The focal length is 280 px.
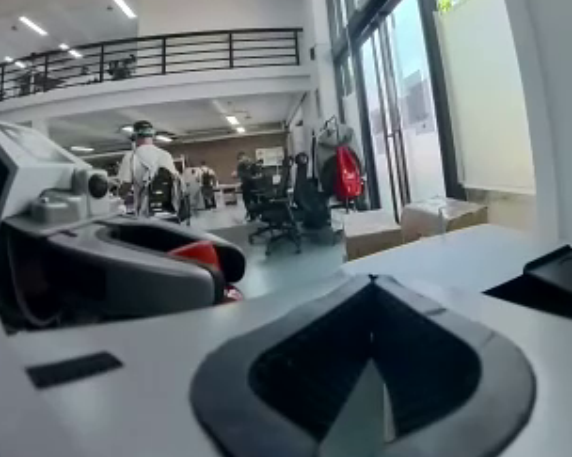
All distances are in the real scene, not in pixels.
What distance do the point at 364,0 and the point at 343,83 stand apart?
143.7 centimetres

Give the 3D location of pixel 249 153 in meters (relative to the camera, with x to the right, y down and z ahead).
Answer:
(-0.688, -1.303, 5.106)

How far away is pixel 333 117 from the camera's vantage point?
11.518ft

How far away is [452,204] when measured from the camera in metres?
1.507

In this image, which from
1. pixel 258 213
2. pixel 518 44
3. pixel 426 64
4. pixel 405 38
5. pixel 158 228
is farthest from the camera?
pixel 258 213

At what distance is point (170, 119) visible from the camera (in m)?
5.073

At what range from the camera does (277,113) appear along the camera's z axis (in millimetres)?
4950

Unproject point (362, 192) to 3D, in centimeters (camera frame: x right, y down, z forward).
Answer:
(91.3, -41.5, 339.4)

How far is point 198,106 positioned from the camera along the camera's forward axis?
4.866 metres

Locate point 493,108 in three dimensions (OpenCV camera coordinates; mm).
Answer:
(1201, -665, 1257)

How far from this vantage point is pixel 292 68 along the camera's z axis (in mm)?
4535

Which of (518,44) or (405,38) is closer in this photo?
(518,44)

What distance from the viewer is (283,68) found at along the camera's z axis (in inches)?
179.02

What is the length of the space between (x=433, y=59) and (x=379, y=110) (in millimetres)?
1206

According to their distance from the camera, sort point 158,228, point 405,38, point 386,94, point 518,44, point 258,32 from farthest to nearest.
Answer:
point 258,32
point 386,94
point 405,38
point 518,44
point 158,228

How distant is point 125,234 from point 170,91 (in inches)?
211.29

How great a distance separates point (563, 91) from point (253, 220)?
4.236 metres

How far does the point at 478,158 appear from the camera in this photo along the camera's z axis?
1.525 m

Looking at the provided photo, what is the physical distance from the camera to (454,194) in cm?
180.3

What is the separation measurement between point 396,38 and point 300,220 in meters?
2.498

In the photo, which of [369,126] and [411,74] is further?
[369,126]

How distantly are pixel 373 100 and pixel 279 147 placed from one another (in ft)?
7.854
